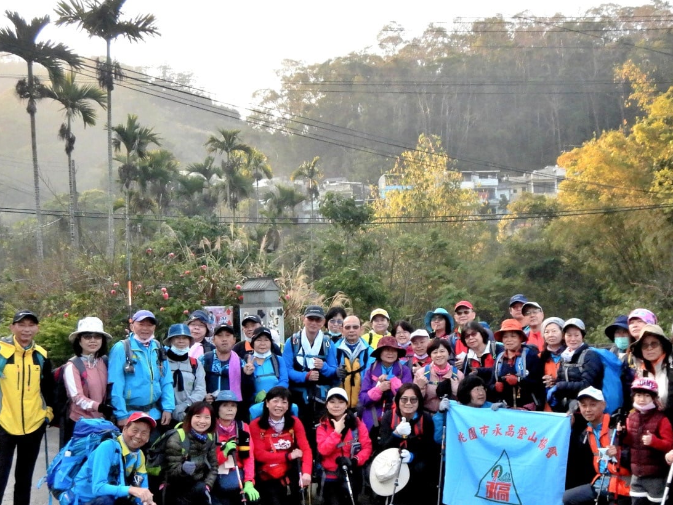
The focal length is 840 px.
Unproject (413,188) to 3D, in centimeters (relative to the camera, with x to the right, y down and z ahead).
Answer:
(432, -354, 4715)

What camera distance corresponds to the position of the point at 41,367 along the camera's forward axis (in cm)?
737

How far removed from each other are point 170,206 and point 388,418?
150ft

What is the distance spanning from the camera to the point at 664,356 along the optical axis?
6468 millimetres

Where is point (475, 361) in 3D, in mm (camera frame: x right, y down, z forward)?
(1457, 1138, 8698)

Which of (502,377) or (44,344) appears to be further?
(44,344)

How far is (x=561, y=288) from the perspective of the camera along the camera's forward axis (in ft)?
133

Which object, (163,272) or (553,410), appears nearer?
(553,410)

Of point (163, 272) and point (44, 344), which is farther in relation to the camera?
point (163, 272)

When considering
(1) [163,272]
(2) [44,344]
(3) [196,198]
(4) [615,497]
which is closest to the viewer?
(4) [615,497]

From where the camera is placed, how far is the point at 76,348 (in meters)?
7.68

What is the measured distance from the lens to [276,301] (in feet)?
49.2

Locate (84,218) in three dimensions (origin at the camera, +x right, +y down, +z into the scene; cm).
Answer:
(-1527, -197, 5335)

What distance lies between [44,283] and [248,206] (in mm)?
44228

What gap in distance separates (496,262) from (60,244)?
24545 millimetres

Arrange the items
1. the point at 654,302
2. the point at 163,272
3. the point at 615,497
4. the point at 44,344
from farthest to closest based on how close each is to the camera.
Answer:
the point at 654,302
the point at 163,272
the point at 44,344
the point at 615,497

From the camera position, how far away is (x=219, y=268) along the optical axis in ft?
56.8

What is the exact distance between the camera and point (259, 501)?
8.00 meters

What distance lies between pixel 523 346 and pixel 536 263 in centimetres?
3364

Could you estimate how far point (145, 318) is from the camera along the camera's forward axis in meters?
7.84

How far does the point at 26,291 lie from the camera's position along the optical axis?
19.1 m

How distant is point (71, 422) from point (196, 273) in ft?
30.0

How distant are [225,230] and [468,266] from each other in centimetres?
1825
